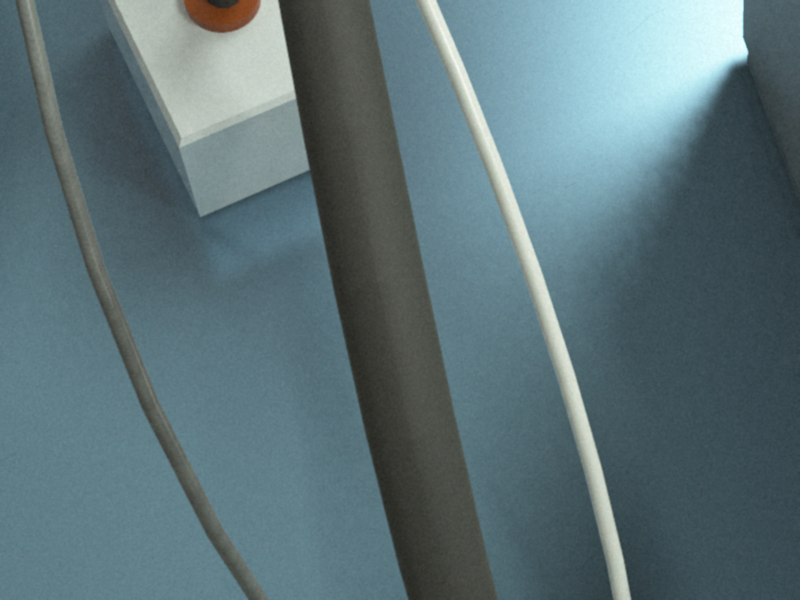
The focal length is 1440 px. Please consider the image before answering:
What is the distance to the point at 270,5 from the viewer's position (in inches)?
19.66

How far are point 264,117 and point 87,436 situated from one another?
0.13m

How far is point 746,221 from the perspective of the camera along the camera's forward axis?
53.9cm

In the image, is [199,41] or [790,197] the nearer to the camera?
[199,41]

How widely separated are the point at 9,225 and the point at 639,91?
244 mm

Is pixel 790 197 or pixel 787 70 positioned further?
pixel 790 197

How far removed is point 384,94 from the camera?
0.21 meters

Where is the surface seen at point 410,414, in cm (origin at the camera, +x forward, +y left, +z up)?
(20.2, -0.1, -1.6)

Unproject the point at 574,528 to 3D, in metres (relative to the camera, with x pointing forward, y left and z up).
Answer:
(0.498, -0.060, -0.079)

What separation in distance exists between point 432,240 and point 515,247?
15.1 centimetres

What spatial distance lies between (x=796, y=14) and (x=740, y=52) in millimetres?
124

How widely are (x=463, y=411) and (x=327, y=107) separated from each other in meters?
0.32

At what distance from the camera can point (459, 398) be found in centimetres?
51.4

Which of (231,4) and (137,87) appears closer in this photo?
(231,4)

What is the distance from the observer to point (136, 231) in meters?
0.54

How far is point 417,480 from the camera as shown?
0.20m

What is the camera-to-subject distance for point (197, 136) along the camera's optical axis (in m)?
0.48

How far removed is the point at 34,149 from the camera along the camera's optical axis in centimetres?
54.7

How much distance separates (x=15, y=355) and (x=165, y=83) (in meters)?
0.11

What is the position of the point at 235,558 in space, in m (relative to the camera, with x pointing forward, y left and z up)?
(0.280, 0.032, -0.050)

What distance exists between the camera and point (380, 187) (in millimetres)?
201
